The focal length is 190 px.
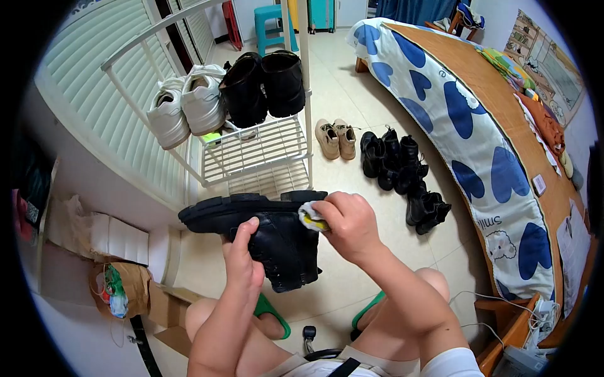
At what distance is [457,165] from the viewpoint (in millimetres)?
686

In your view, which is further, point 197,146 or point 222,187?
point 197,146

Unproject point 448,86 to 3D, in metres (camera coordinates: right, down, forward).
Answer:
(0.620, -0.458, 0.592)

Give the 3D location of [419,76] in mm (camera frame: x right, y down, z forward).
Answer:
(553, -562, 714)

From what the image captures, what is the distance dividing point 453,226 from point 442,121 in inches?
20.04

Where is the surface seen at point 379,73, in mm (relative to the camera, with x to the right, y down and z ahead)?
(434, -709, 968)

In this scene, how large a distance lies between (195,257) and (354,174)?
0.828 meters

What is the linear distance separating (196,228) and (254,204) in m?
0.102

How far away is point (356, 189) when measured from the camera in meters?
0.851

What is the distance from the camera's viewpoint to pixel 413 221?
28.98 inches

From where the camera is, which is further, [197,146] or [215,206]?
[197,146]

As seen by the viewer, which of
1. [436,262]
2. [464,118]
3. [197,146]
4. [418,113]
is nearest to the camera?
[464,118]

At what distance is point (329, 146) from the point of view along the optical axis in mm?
865

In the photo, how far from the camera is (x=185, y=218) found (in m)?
0.249

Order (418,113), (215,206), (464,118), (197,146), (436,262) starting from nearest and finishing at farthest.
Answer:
1. (215,206)
2. (464,118)
3. (436,262)
4. (418,113)
5. (197,146)

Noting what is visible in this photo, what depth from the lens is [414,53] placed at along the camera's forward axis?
67.5cm

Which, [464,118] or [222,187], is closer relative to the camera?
[464,118]

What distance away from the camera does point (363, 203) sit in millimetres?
292

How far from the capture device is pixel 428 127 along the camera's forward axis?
802mm

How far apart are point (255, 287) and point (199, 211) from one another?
14.1cm

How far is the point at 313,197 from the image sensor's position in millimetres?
324

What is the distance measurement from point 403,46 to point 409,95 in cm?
28.2

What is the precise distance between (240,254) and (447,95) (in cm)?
94.8
